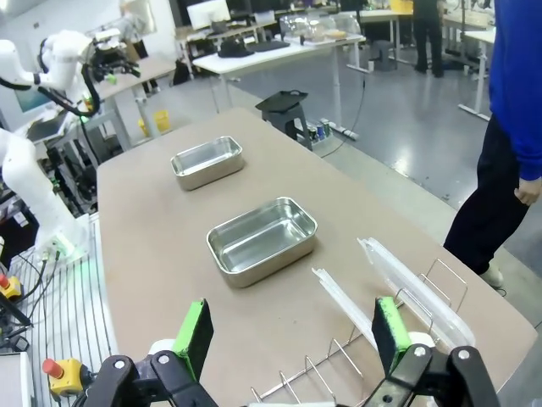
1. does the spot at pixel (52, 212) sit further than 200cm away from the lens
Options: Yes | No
No
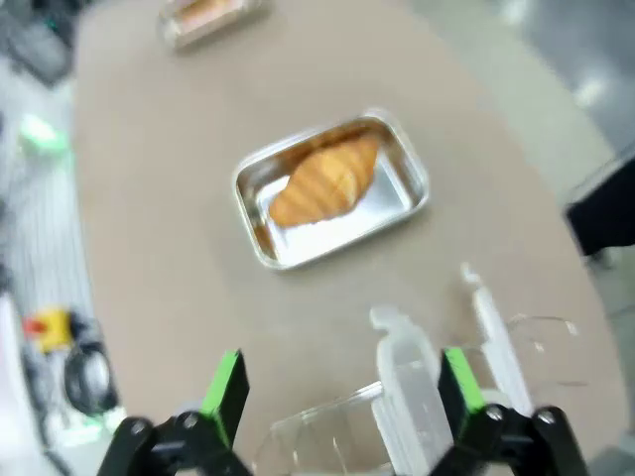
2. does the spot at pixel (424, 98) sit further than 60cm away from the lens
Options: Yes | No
No
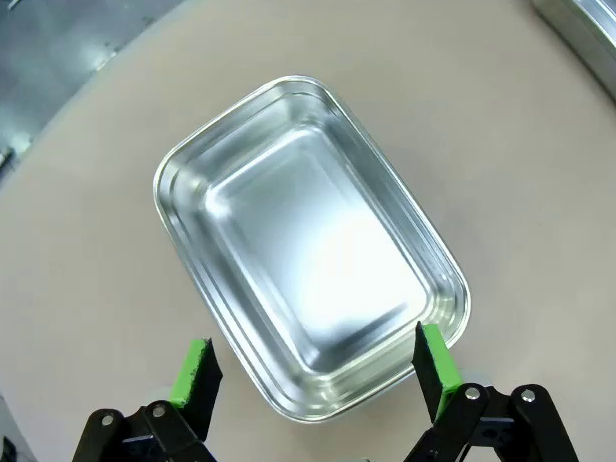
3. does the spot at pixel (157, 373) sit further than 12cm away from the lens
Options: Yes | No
Yes
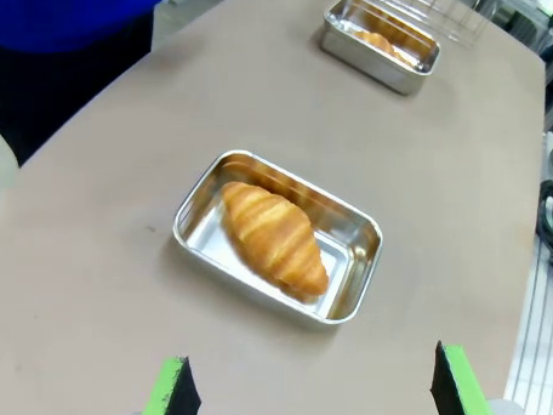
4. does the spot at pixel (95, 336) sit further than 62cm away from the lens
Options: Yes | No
No
